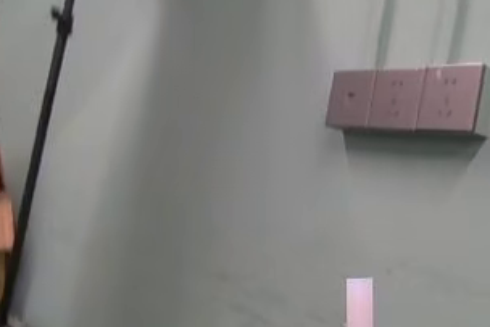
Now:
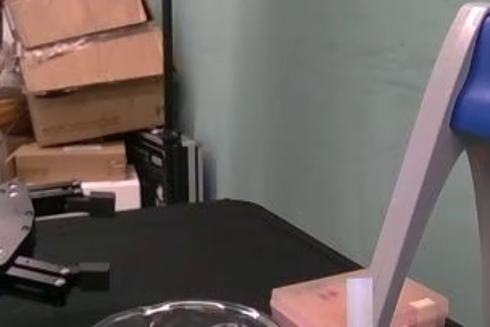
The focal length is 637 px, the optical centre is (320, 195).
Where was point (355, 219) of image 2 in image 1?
out of view
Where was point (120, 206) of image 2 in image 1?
out of view
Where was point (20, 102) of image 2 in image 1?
out of view
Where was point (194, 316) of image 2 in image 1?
out of view
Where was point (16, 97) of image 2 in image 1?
out of view
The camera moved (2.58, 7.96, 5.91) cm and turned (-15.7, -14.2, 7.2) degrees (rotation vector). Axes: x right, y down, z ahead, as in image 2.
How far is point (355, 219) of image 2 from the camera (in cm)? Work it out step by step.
Match in image 1: out of view, so can't triangulate
Depth by eye ≈ 121.2 cm
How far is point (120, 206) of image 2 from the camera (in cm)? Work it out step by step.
Match in image 1: out of view, so can't triangulate
Depth by eye ≈ 176.6 cm
